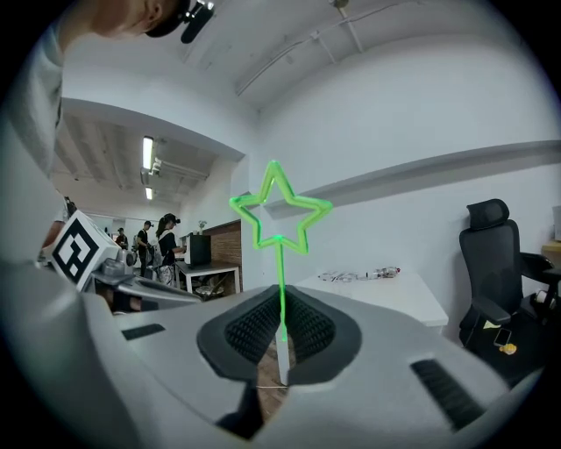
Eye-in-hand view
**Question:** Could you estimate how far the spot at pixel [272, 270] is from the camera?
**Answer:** 55.1 in

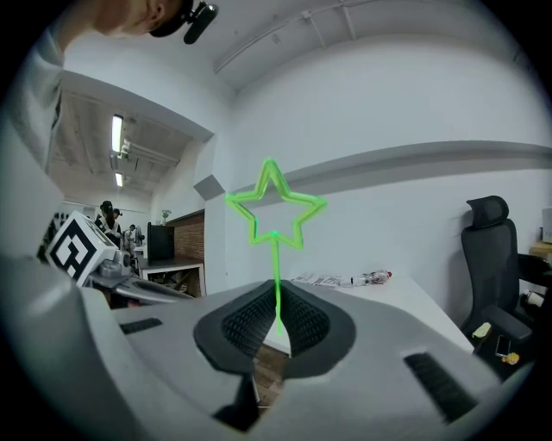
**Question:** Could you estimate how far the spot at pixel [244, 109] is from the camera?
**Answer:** 51.7 in

